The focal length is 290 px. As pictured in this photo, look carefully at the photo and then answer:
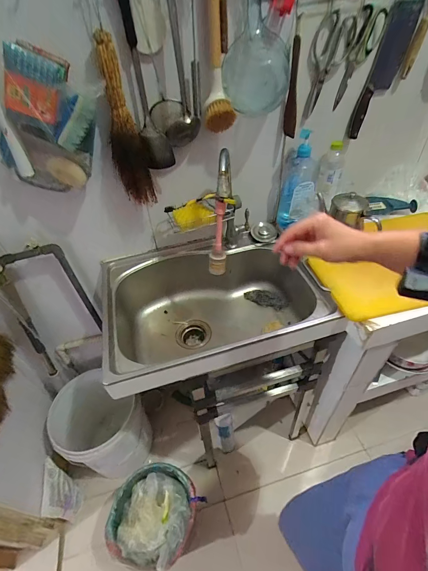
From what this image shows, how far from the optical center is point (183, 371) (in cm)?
64.1

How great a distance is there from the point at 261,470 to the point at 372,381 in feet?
1.88

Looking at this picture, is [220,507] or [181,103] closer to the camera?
[181,103]

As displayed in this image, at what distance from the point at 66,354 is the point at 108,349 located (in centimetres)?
55.4

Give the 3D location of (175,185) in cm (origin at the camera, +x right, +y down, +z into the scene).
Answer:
(-10.4, -27.0, 79.0)

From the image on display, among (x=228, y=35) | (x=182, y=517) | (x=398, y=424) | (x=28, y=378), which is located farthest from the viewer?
(x=398, y=424)

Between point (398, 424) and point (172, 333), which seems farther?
point (398, 424)

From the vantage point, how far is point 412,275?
0.36 meters

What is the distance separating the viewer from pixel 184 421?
128.4 cm

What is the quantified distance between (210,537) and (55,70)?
136.6cm

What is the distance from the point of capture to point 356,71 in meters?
0.71

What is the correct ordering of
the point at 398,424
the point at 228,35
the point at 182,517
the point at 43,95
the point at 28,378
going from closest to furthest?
the point at 43,95 → the point at 228,35 → the point at 182,517 → the point at 28,378 → the point at 398,424

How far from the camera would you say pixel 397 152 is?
96.5 cm

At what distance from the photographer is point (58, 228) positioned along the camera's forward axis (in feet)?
2.66

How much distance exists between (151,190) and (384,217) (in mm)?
718

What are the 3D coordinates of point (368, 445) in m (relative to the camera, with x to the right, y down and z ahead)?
(0.606, 0.627, 1.146)

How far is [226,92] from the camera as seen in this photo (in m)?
0.68

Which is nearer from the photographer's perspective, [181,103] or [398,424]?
[181,103]

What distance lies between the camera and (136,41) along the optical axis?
581mm

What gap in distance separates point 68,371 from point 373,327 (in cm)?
104.5

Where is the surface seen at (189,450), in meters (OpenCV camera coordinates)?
(-0.103, 0.690, 1.216)

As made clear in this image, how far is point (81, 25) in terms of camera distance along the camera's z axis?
1.834ft

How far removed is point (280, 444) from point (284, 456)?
4.7 centimetres
